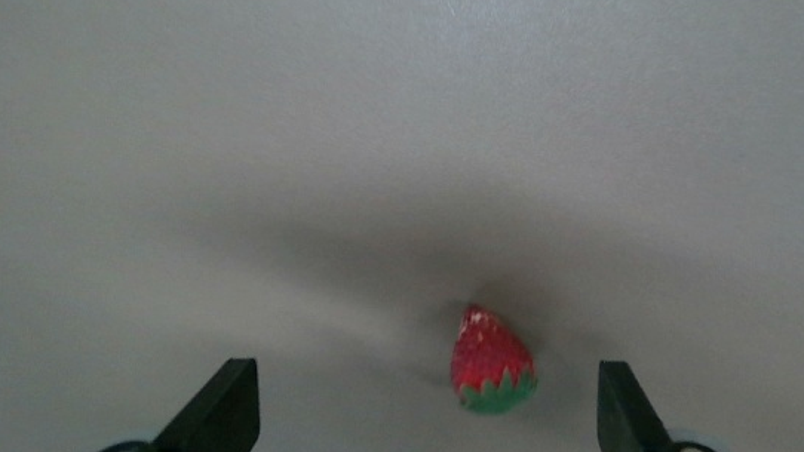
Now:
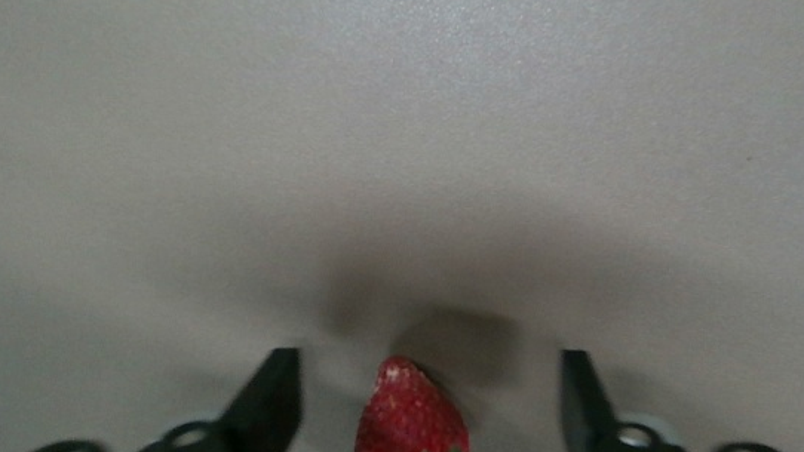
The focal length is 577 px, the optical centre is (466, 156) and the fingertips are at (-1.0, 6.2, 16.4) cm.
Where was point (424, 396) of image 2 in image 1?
[501, 332]
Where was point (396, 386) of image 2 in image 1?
[480, 326]
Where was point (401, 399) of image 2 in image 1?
[485, 335]
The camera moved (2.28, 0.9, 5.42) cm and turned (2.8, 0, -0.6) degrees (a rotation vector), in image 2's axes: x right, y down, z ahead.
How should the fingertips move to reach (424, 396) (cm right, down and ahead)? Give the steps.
Match in image 1: (501, 332)
Lens distortion: small
With the camera's turn undone = (501, 332) rotated by (-2.8, 0, 0.6) degrees = (500, 364)
Parallax in x = 500 - 424 = 76 px
Pixels from centre = 500 - 466 = 34 px
Depth = (focal length · move right - pixels from centre · move ahead) / parallax = (577 · 2.28 - 34 · 5.42) / 76 = (1315.56 - 184.28) / 76 = 1131.28 / 76 = 14.9 cm
Right of the camera = (x - centre x) · depth / focal length = (424 - 466) · 14.9 / 577 = -1.1 cm
Down from the camera = (y - centre y) · depth / focal length = (396 - 156) · 14.9 / 577 = 6.2 cm
Offset = (right, down, depth) - fingertips = (-1.1, 6.2, 14.9) - (-1.0, 6.2, 16.4) = (-0.1, 0.0, -1.5) cm
If I closed now, would that point be between the fingertips? yes
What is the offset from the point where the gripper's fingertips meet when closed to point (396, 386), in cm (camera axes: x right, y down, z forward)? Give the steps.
Match in image 1: (480, 326)
Lens distortion: small
With the camera's turn undone = (480, 326) rotated by (-2.8, 0, 0.6) degrees = (478, 357)
Parallax in x = 478 - 396 = 82 px
Pixels from centre = 478 - 466 = 12 px
Depth = (focal length · move right - pixels from centre · move ahead) / parallax = (577 · 2.28 - 12 · 5.42) / 82 = (1315.56 - 65.04) / 82 = 1250.52 / 82 = 15.3 cm
Right of the camera = (x - centre x) · depth / focal length = (396 - 466) · 15.3 / 577 = -1.9 cm
Down from the camera = (y - centre y) · depth / focal length = (386 - 156) · 15.3 / 577 = 6.1 cm
Offset = (right, down, depth) - fingertips = (-1.9, 6.1, 15.3) - (-1.0, 6.2, 16.4) = (-0.9, -0.1, -1.1) cm
If I closed now, would that point be between the fingertips? yes
